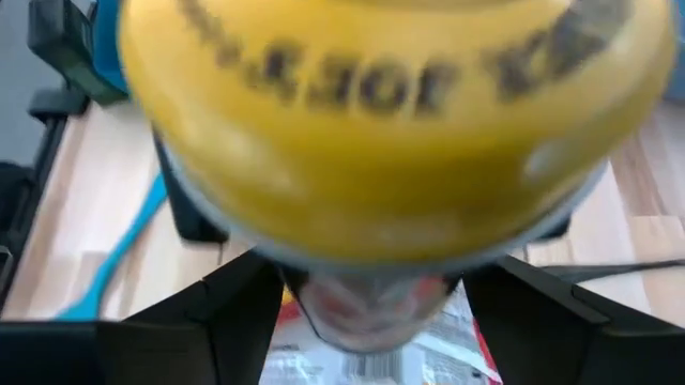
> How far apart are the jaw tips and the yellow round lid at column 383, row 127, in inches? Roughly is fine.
approx. 3 inches
